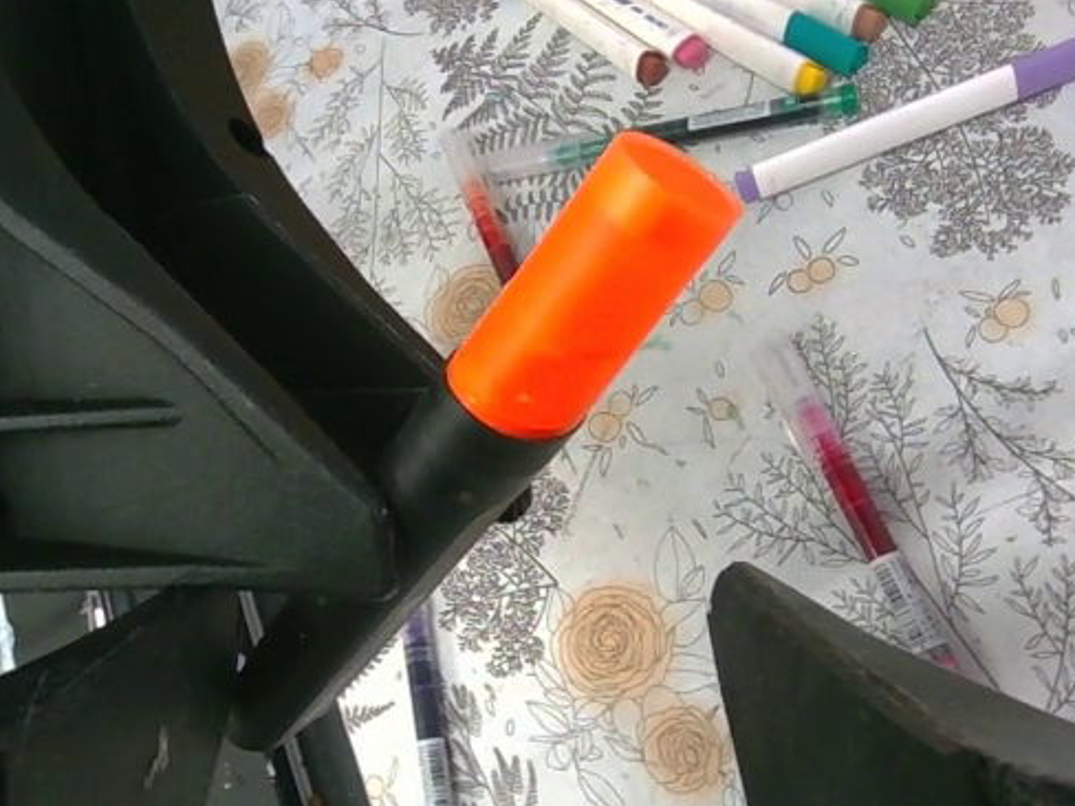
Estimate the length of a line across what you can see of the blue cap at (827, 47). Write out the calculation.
Physical size ~ 3.1 cm
Edges: (787, 27), (862, 64)
Apparent size = sqrt((862 - 787)**2 + (64 - 27)**2) = 84 px
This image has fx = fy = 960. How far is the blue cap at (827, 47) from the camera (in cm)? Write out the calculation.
Distance = focal length * physical size / apparent size = 960 * 3.1 / 84 = 35.4 cm
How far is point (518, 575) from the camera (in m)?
0.346
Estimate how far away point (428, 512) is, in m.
0.118
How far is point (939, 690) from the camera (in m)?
0.092
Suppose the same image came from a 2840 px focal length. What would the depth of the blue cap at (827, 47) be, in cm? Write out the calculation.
Distance = focal length * physical size / apparent size = 2840 * 3.1 / 84 = 104.8 cm
